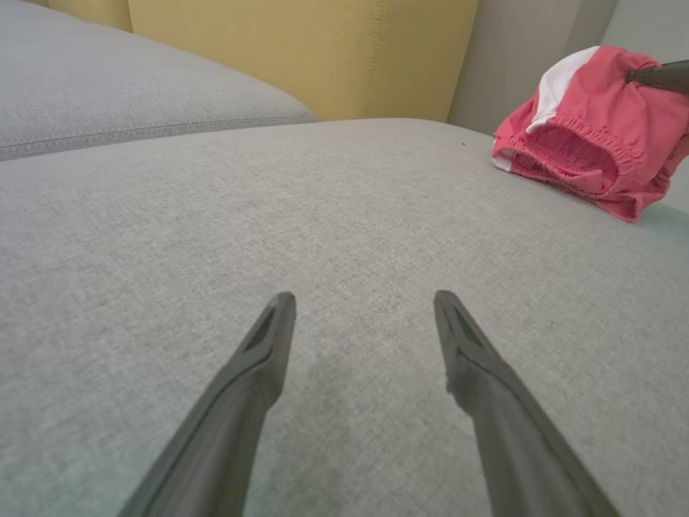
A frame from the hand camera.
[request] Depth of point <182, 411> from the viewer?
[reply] I'd say 0.10 m.
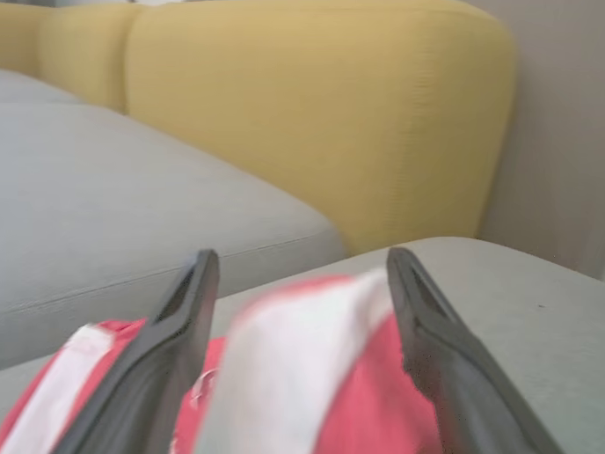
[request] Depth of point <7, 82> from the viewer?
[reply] I'd say 1.57 m.
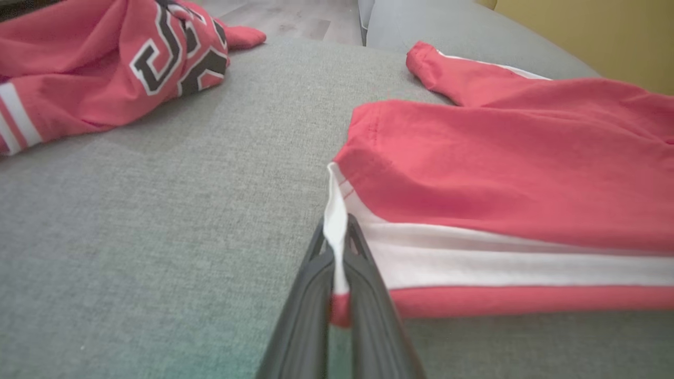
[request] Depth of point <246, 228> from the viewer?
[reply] I'd say 0.12 m.
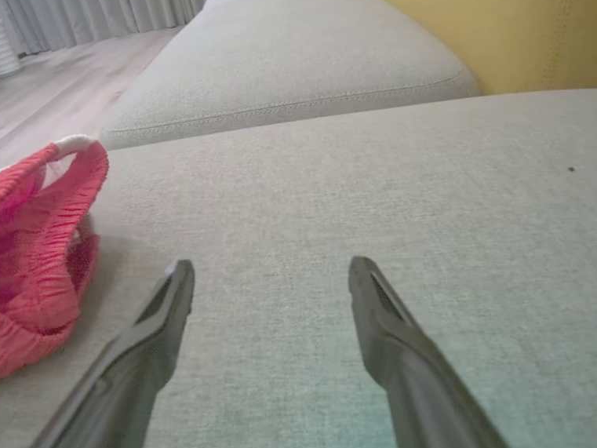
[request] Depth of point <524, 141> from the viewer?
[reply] I'd say 0.27 m.
